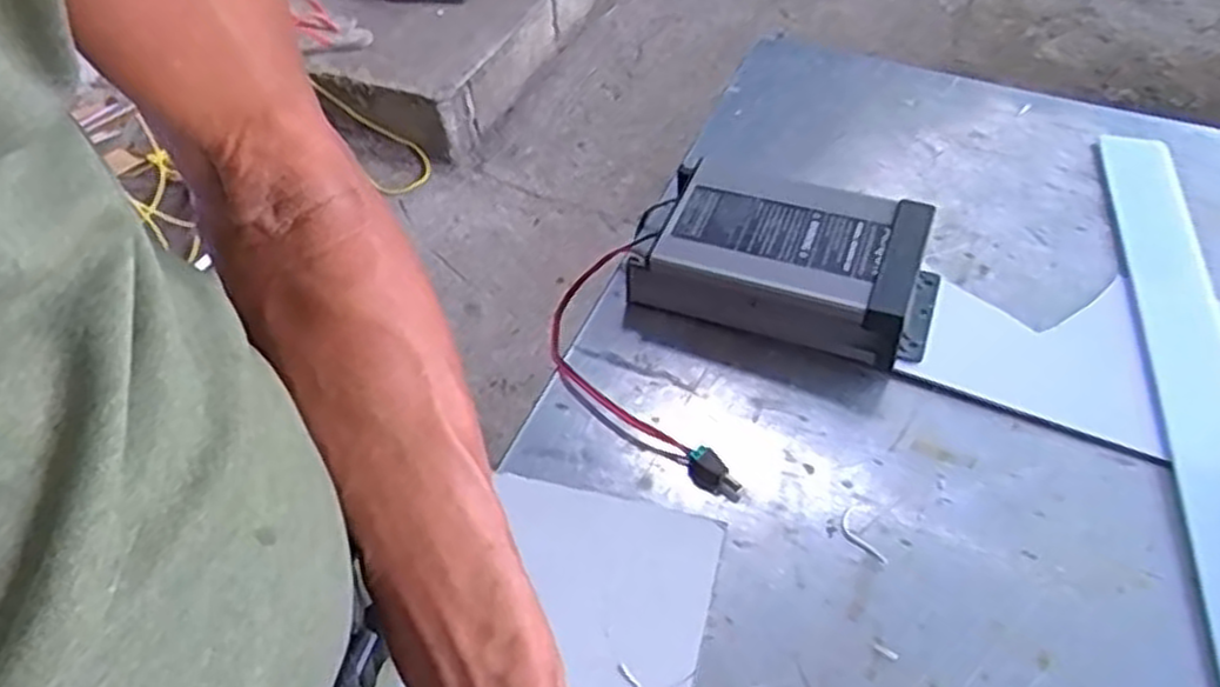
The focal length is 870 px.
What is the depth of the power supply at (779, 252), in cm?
57.5
